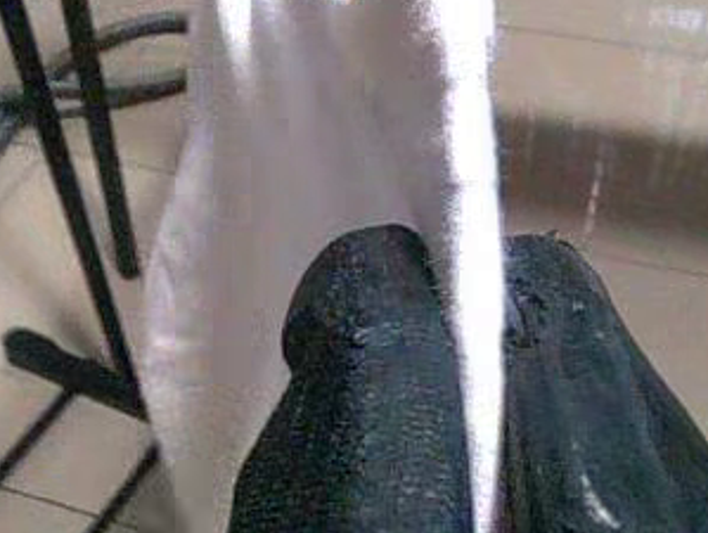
**What is the Euclidean distance between pixel <309, 387> and pixel <107, 451>? Give it in cm. Digits only.**
108.0

**What is the Euclidean distance between pixel <458, 183> and pixel <69, 8>? Give it in cm. Digits only.**
103.6

**What is the Euclidean distance between pixel <34, 418> and pixel <344, 420>? Give it in cm. Digits only.**
113.8

**What distance separates pixel <531, 470> from the camera? Give it in cm. Digits only.**
6.4

**Pixel <344, 420> and pixel <107, 451>: which one is nearer to the camera?**
pixel <344, 420>

**How much distance separates the camera from pixel <69, 8>? Give it in cm. Digits only.**
102.6

